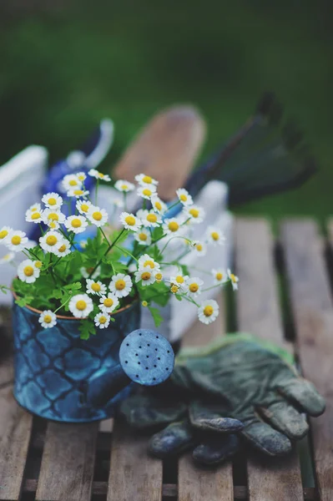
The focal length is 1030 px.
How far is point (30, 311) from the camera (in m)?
0.925
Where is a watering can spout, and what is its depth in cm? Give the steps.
Location: (133, 366)
Edges: (84, 402), (168, 341)
Span in pixels = sqrt((168 - 84)^2 + (402 - 341)^2) = 104 px
Actual span: about 8.8 cm
Depth = focal length * actual span / span in pixels = 1030 * 8.8 / 104 = 87.2 cm
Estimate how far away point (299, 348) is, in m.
1.125
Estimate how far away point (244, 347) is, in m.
1.058
